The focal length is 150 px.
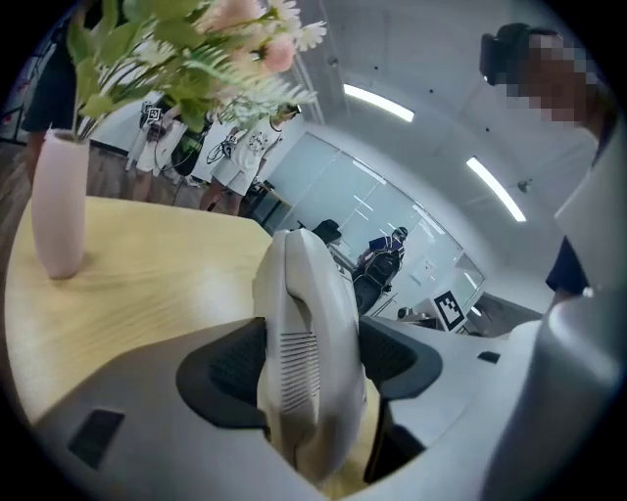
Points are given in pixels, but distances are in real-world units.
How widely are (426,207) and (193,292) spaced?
11.881 ft

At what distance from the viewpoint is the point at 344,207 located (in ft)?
9.960

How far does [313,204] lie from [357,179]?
110.2cm

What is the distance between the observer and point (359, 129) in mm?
2961

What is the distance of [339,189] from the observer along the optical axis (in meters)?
3.075

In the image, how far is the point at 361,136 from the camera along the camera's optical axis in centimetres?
294.6

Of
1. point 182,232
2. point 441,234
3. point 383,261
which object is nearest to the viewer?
point 182,232

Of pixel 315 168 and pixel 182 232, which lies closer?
pixel 182 232

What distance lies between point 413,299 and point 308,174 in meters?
3.640

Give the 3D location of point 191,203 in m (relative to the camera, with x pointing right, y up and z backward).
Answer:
(-1.778, 0.662, -1.758)

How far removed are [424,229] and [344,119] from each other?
10.864 ft

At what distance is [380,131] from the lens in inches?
110.29

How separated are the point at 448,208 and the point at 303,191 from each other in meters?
3.258

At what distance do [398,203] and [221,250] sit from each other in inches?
129.42

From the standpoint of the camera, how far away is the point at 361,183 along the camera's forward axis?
2.951 m

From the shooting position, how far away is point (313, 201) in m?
3.215

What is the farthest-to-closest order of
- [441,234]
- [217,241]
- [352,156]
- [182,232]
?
1. [352,156]
2. [441,234]
3. [217,241]
4. [182,232]

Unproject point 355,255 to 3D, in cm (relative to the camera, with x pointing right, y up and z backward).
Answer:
(85.7, -15.8, -295.5)

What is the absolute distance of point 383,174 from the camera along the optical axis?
2828 mm

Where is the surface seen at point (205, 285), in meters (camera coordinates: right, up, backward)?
(-0.165, -0.057, -0.194)

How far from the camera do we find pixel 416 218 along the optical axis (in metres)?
2.658

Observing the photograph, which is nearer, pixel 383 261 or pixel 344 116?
pixel 383 261

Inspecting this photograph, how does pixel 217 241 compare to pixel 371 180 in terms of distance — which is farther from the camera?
pixel 371 180
